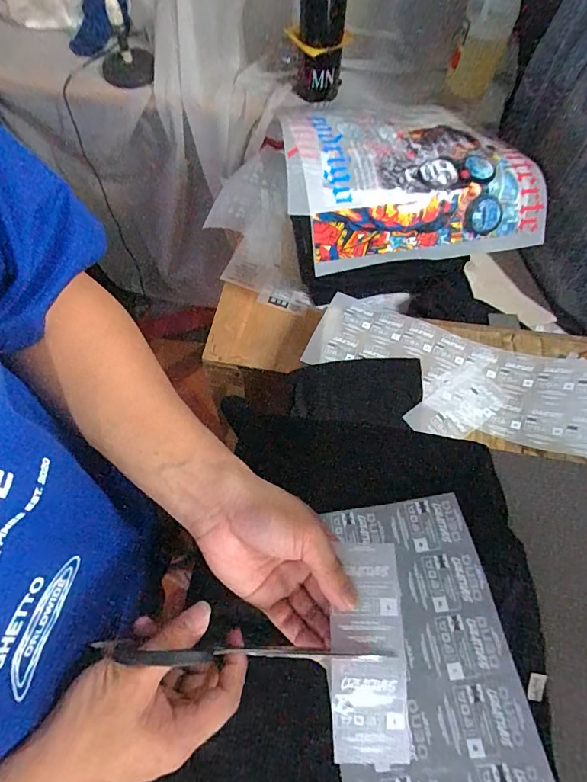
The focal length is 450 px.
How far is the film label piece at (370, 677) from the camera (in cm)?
30.5
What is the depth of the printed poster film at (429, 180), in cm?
68.5
